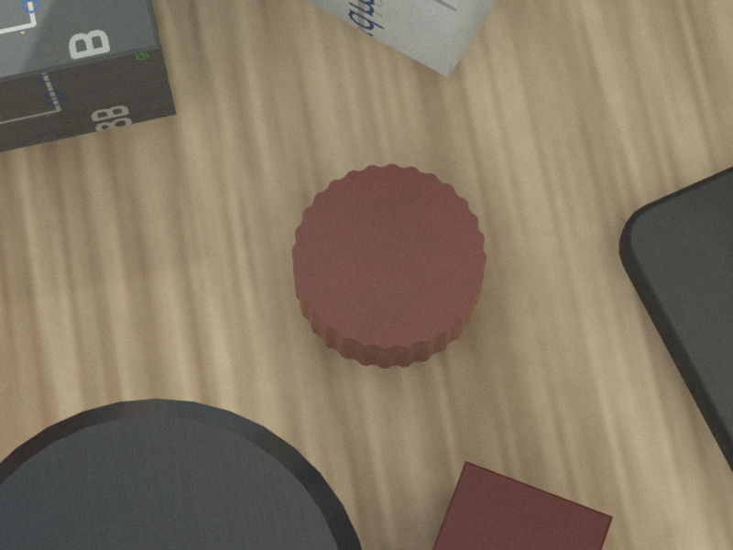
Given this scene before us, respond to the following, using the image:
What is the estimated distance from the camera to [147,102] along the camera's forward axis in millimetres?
425

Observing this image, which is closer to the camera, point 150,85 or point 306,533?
point 306,533

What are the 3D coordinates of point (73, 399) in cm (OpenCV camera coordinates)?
(-6.8, 2.9, 41.4)

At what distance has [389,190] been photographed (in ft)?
1.351

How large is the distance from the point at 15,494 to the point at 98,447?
1.6 cm

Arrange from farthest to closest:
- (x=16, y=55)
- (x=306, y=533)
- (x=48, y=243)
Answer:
1. (x=48, y=243)
2. (x=16, y=55)
3. (x=306, y=533)

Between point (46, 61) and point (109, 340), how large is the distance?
68 mm

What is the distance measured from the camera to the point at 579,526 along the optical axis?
0.372 m

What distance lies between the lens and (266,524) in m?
0.295

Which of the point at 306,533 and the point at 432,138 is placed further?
the point at 432,138

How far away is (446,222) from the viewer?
16.12 inches

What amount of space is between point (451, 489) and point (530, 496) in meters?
0.037

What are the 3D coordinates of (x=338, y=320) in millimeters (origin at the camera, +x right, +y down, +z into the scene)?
(-6, 10, 402)

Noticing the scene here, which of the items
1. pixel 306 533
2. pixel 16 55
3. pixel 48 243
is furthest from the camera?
pixel 48 243

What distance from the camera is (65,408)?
414 mm

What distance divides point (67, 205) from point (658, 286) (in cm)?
14.3

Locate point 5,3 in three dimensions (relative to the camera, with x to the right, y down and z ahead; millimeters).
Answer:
(-82, -62, 402)

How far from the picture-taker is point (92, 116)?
426 mm

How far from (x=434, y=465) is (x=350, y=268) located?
50mm

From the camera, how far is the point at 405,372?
417mm

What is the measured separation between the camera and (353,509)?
1.335 ft

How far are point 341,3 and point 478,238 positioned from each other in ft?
0.236

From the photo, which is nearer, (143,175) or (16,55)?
(16,55)
